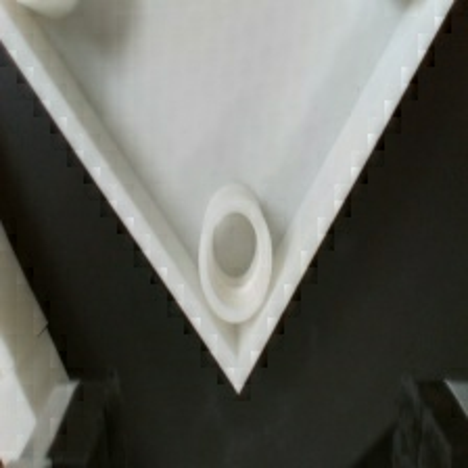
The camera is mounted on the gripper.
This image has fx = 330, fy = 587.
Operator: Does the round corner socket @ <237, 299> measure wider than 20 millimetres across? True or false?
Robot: true
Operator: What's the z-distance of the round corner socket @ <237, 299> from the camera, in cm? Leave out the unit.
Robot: 15.9
